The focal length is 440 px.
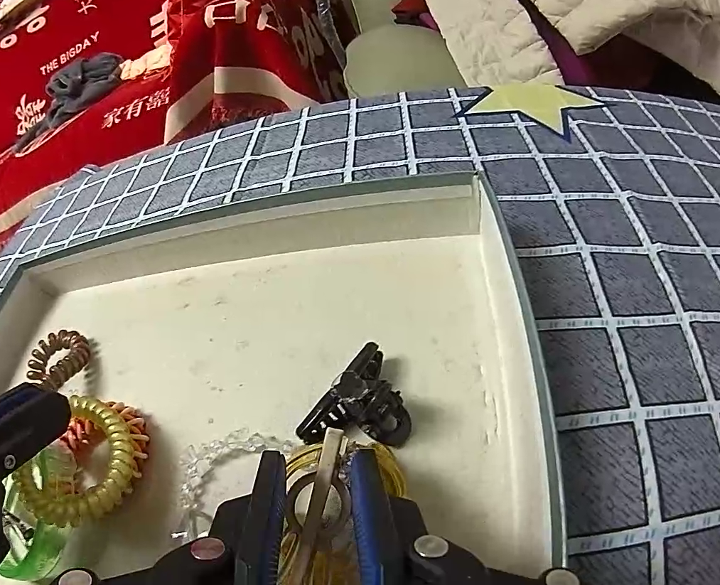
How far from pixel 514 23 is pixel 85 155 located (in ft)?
3.160

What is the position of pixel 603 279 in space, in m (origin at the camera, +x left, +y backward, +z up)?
(-0.109, -0.175, 0.009)

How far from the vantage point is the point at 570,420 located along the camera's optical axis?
0.449ft

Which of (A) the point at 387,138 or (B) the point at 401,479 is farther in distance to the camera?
(A) the point at 387,138

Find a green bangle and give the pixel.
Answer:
[39,551]

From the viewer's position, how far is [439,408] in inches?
5.85

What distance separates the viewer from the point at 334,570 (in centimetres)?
10.8

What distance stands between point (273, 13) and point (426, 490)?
850 mm

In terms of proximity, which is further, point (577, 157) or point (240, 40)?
point (240, 40)

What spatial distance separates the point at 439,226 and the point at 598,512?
0.455 feet

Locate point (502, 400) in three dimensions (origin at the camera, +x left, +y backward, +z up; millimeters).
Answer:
(-51, -145, -36)

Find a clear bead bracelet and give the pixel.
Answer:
(221,449)

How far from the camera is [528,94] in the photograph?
0.987 ft

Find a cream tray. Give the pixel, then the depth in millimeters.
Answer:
[256,267], 216 millimeters

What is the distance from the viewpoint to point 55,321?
9.00 inches

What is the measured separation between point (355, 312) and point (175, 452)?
0.094 meters

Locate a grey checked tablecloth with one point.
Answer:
(718, 369)

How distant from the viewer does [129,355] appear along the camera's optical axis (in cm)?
19.3

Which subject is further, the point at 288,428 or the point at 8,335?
the point at 8,335

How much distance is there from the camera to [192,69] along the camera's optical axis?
72.4 cm

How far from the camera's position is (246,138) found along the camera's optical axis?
33.0 cm

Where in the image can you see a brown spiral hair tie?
(60, 358)

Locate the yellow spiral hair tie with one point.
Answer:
[99, 480]
